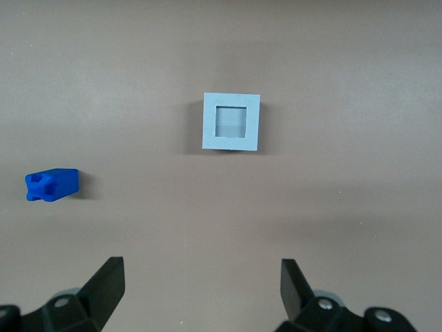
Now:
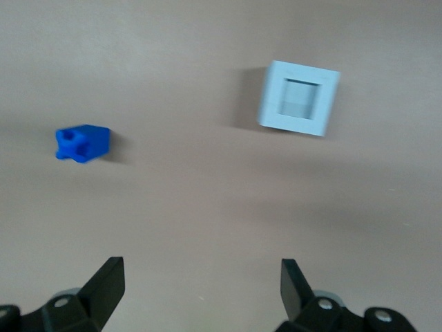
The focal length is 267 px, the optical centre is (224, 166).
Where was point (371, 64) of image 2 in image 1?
[296, 85]
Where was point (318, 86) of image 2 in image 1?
[246, 108]
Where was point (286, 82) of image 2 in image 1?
[218, 109]
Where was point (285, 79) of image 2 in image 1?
[216, 107]
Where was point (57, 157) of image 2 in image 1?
[28, 199]
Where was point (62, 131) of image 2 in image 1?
[31, 175]
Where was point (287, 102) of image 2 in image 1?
[223, 126]
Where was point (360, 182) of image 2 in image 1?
[310, 188]
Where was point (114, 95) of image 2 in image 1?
[80, 140]
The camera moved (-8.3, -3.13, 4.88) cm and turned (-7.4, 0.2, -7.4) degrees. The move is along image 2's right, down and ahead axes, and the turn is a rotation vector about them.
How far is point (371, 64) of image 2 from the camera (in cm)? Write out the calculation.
Match in image 1: (296, 85)
Lens distortion: small
Corrected for the turn = (296, 85) rotated by (7.4, -0.2, 7.4) degrees = (311, 56)
Disparity in x = 311 - 371 = -60 px
Pixels from centre = 311 - 224 = 87 px
Depth = (focal length * move right - pixels from centre * move ahead) / disparity = (267 * (-8.3) - 87 * 4.88) / (-60) = (-2216.1 - 424.56) / (-60) = -2640.66 / (-60) = 44.0 cm
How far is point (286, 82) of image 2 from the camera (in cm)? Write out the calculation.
Match in image 1: (218, 109)
Lens distortion: small
Corrected for the turn = (218, 109) rotated by (7.4, -0.2, 7.4) degrees = (227, 71)
Disparity in x = 227 - 286 = -59 px
Pixels from centre = 227 - 224 = 3 px
Depth = (focal length * move right - pixels from centre * move ahead) / disparity = (267 * (-8.3) - 3 * 4.88) / (-59) = (-2216.1 - 14.64) / (-59) = -2230.74 / (-59) = 37.8 cm
